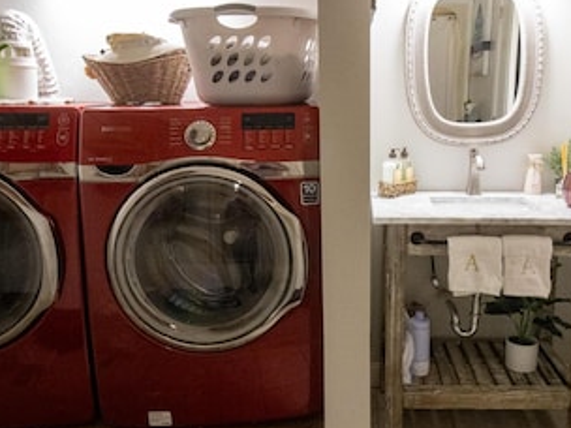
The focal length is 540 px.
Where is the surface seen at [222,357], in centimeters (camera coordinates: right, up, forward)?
(-17, -42, 160)

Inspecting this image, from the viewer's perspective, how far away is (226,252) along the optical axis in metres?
1.70

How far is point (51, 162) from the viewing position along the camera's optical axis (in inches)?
62.6

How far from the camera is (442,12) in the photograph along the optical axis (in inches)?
84.5

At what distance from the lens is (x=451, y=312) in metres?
2.30

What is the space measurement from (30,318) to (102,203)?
1.29 ft

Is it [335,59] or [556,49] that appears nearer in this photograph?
[335,59]

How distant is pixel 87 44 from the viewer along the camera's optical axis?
2310 millimetres

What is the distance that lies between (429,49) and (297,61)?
0.83m

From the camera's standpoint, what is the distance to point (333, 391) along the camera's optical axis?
1428mm

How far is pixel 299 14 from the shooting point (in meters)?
1.58

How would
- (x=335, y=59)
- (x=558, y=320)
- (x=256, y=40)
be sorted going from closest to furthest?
(x=335, y=59)
(x=256, y=40)
(x=558, y=320)

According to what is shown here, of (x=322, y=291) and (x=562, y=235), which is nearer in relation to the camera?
(x=322, y=291)

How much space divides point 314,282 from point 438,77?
1.15 meters

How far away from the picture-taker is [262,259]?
165 centimetres

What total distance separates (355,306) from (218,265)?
0.51m

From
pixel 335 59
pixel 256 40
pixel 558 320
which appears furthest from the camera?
pixel 558 320

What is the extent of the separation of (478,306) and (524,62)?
40.6 inches

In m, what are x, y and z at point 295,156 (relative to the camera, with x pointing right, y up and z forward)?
(0.04, 0.16, 1.49)

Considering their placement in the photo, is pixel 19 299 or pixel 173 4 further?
pixel 173 4

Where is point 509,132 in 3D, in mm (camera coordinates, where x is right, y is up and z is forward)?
(963, 350, 2187)

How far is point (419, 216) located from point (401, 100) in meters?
0.66

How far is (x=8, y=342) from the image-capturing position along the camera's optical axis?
1664mm
